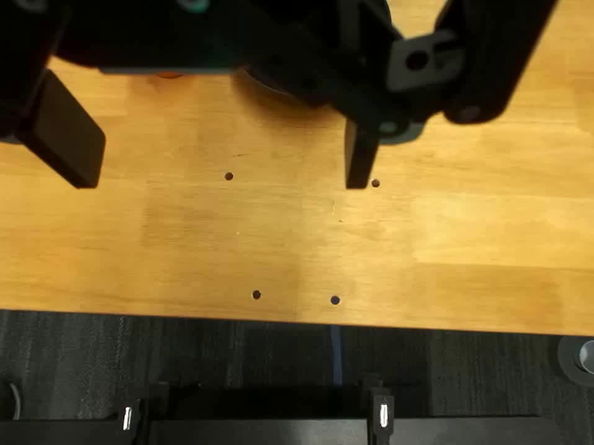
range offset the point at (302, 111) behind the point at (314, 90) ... 41.5 centimetres.
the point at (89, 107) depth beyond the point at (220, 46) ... 43.3 centimetres.
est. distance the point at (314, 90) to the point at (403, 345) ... 120.8 centimetres.
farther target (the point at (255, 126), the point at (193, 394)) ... The point at (193, 394).
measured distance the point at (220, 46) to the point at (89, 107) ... 49.5 centimetres.
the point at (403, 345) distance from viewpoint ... 121.1 centimetres.
